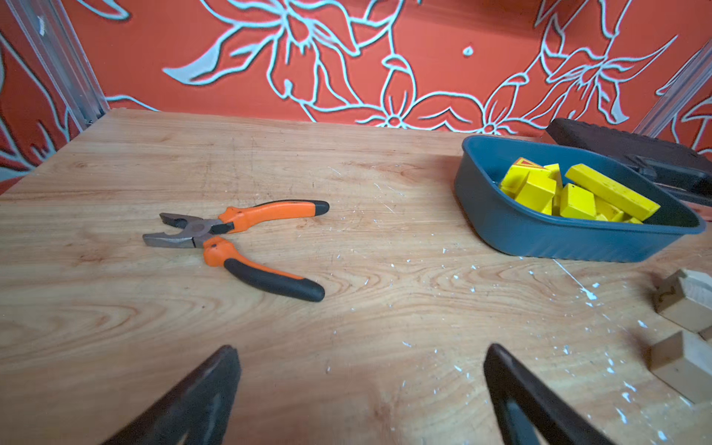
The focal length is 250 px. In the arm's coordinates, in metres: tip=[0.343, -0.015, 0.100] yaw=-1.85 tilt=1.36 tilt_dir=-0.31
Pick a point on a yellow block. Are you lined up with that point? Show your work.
Yellow block: pixel (577, 198)
Where the gripper would land if it went straight down: (341, 425)
Offset right in the picture ~ 0.267 m
Offset up in the picture ~ 0.199 m
Picture right, in the arm's axes = (cos(yaw), sin(yaw)) = (cos(-1.85), sin(-1.85)) = (-0.276, -0.961)
Picture up, in the arm's axes = (-sin(yaw), cos(yaw)) = (0.961, -0.276)
Move = offset right * picture right + offset up * picture up = 0.267 * (-0.276, -0.961) + 0.199 * (0.961, -0.276) = (0.118, -0.312) m
New position = tip + move = (0.343, -0.015) + (0.118, -0.312) = (0.461, -0.327) m
Length of the move = sqrt(0.118**2 + (-0.312)**2) = 0.334 m
Lined up (within 0.02 m)? 0.334 >= 0.02, so no
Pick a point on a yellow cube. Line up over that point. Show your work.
Yellow cube: pixel (535, 193)
Where the gripper would land if it went straight down: (341, 425)
Offset right in the picture ~ 0.202 m
Offset up in the picture ~ 0.187 m
Picture right, in the arm's axes = (cos(yaw), sin(yaw)) = (cos(-1.85), sin(-1.85)) = (-0.276, -0.961)
Picture up, in the arm's axes = (-sin(yaw), cos(yaw)) = (0.961, -0.276)
Move = offset right * picture right + offset up * picture up = 0.202 * (-0.276, -0.961) + 0.187 * (0.961, -0.276) = (0.124, -0.246) m
New position = tip + move = (0.343, -0.015) + (0.124, -0.246) = (0.467, -0.261) m
Length of the move = sqrt(0.124**2 + (-0.246)**2) = 0.275 m
Lined up before the move (within 0.02 m)? 0.275 >= 0.02, so no
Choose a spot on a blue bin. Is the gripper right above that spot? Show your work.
Blue bin: pixel (523, 232)
Where the gripper would land if it went straight down: (341, 425)
Offset right in the picture ~ 0.171 m
Offset up in the picture ~ 0.141 m
Picture right, in the arm's axes = (cos(yaw), sin(yaw)) = (cos(-1.85), sin(-1.85)) = (-0.276, -0.961)
Picture up, in the arm's axes = (-sin(yaw), cos(yaw)) = (0.961, -0.276)
Move = offset right * picture right + offset up * picture up = 0.171 * (-0.276, -0.961) + 0.141 * (0.961, -0.276) = (0.088, -0.203) m
New position = tip + move = (0.343, -0.015) + (0.088, -0.203) = (0.431, -0.218) m
Length of the move = sqrt(0.088**2 + (-0.203)**2) = 0.221 m
Lined up (within 0.02 m)? 0.221 >= 0.02, so no
